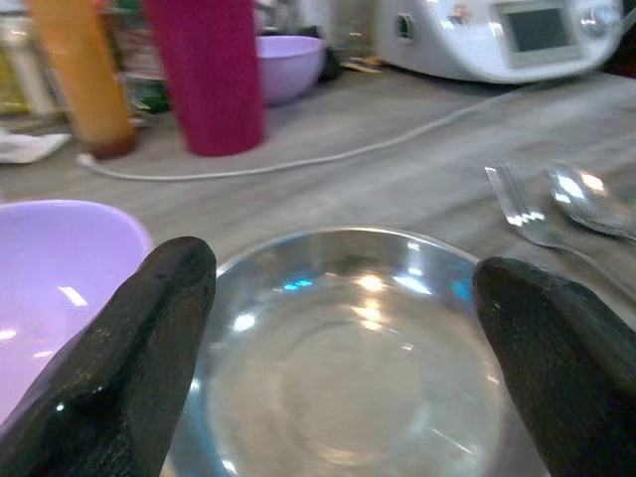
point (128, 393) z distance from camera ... 5.8 cm
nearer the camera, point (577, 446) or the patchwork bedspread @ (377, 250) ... patchwork bedspread not visible
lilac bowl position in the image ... (60, 288)
